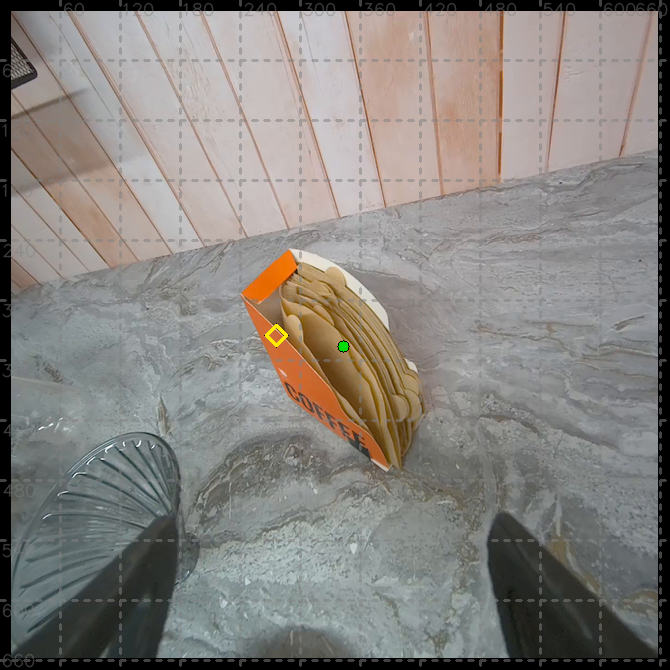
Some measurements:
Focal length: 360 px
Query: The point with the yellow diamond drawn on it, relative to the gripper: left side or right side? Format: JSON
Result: {"result": "left"}
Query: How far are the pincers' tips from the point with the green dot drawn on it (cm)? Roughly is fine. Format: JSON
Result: {"result_cm": 15}
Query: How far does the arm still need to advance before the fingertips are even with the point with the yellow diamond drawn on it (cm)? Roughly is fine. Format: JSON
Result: {"result_cm": 15}
